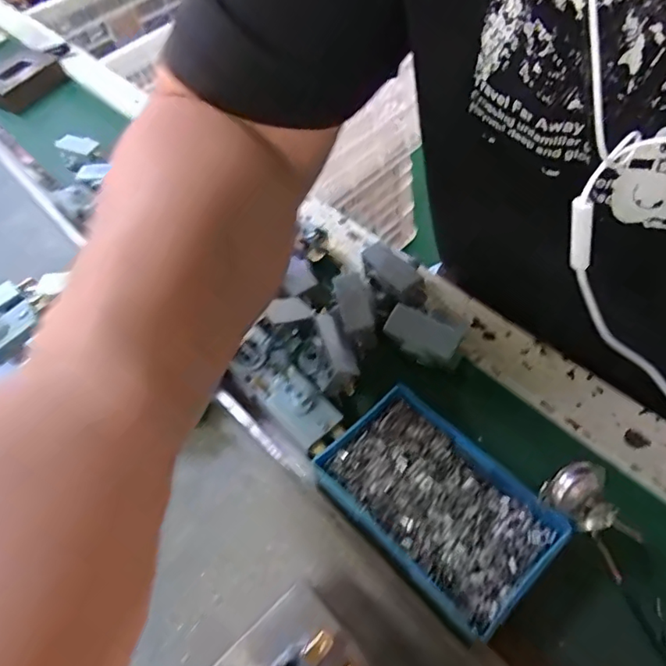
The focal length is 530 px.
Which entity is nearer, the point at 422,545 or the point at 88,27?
the point at 422,545

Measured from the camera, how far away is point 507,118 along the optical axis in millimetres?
245

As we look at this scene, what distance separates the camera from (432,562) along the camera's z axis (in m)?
0.258

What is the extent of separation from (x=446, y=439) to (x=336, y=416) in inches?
2.52

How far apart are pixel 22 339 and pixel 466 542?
0.281 m

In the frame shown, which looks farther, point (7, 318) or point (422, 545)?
point (7, 318)

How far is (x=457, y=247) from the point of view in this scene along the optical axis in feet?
1.160

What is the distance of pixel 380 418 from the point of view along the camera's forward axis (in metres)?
0.300

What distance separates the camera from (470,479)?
27.9 cm

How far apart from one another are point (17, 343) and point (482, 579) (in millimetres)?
294

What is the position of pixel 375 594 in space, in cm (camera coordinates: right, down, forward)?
(1.9, 11.6, 23.4)

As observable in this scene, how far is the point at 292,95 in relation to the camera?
247 mm

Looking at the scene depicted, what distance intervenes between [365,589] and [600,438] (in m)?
0.152

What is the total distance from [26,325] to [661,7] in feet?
1.154

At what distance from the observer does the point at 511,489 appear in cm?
27.3

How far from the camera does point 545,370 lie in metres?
0.314

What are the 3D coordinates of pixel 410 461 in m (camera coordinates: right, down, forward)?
(0.043, 0.071, 0.292)

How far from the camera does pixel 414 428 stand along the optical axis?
0.296m

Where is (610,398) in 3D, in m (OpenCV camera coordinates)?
(0.160, 0.038, 0.297)

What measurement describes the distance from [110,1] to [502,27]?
4.122ft

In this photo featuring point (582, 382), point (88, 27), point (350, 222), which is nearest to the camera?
point (582, 382)

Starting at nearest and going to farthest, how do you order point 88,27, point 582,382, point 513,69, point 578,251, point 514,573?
point 578,251, point 513,69, point 514,573, point 582,382, point 88,27

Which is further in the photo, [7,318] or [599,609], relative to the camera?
[7,318]
